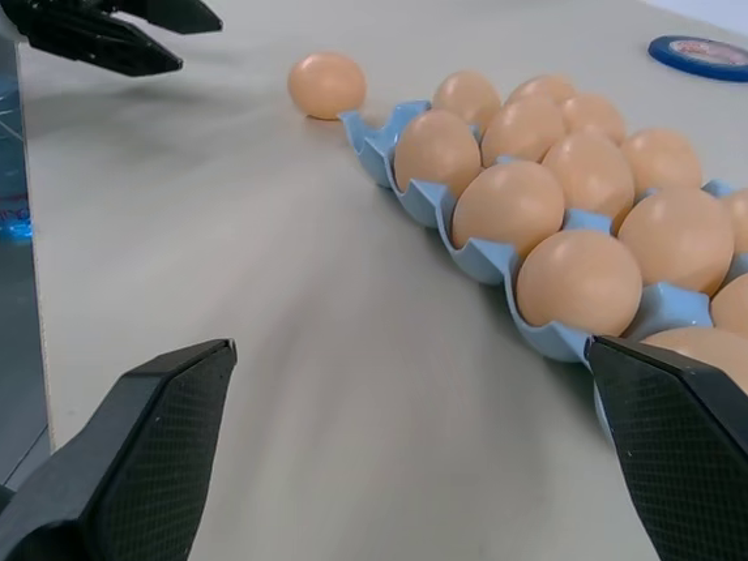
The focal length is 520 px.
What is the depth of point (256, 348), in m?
0.184
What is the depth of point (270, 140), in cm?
30.7
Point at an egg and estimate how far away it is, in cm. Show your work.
Position in the image: (580, 281)
Endpoints: (520, 272), (641, 288)
Apparent size = sqrt((641 - 520)^2 + (288 - 272)^2) = 122 px
True size: about 4.1 cm
Distance = focal length * true size / apparent size = 520 * 4.1 / 122 = 17.5 cm
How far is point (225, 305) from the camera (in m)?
0.199
